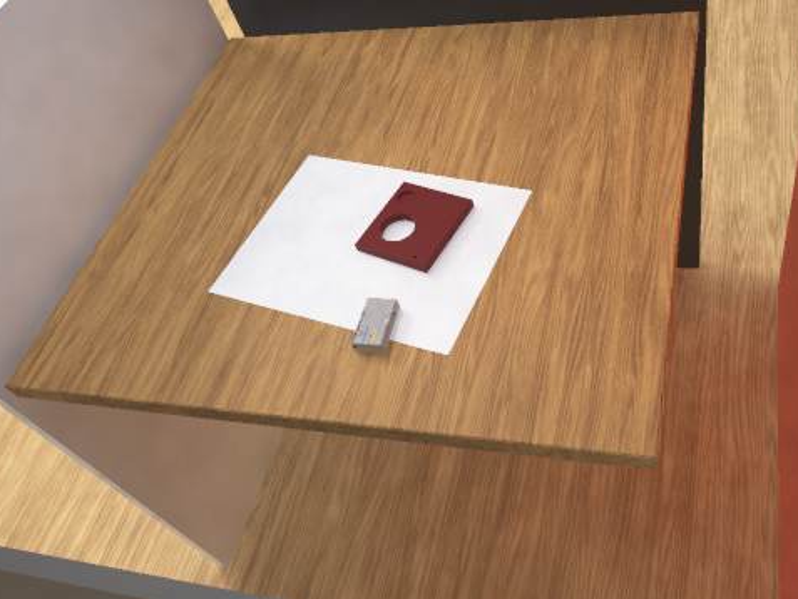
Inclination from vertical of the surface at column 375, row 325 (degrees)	89
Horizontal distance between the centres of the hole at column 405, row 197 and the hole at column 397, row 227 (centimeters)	5.4
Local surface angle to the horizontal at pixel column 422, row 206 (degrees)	1
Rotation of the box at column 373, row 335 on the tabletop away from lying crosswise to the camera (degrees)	74
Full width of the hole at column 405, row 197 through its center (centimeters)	2.4
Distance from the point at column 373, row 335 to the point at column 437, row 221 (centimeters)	18.7
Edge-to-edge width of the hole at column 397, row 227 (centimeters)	4.9
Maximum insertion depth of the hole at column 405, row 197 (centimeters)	0.4
